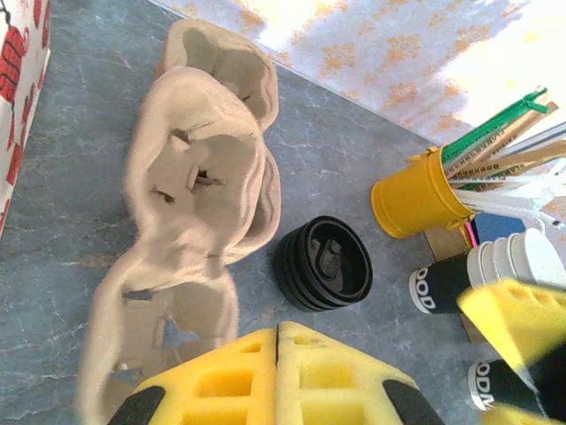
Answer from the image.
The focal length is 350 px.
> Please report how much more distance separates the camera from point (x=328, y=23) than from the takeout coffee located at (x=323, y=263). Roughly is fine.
Estimated 126 millimeters.
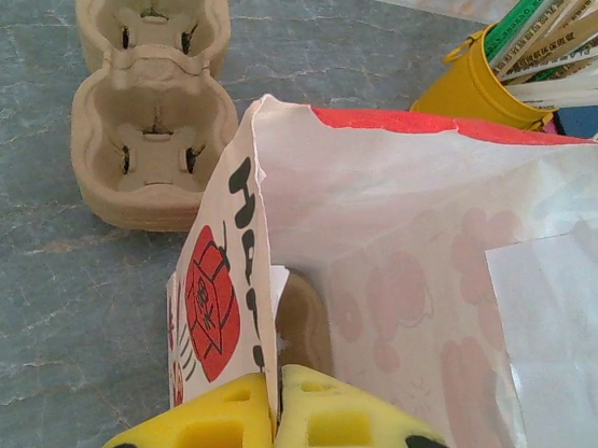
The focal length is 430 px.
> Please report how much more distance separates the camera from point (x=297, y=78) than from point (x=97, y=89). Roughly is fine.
Estimated 169 millimeters.
